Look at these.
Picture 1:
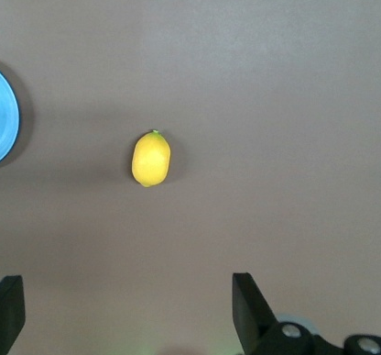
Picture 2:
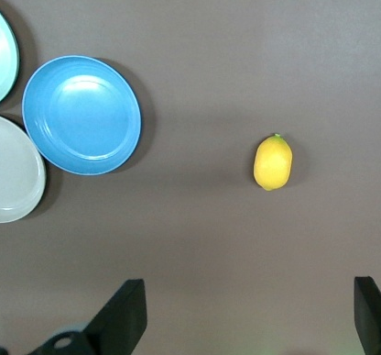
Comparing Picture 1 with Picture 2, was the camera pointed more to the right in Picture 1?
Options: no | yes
yes
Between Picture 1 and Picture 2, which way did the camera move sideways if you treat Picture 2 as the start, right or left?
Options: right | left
right
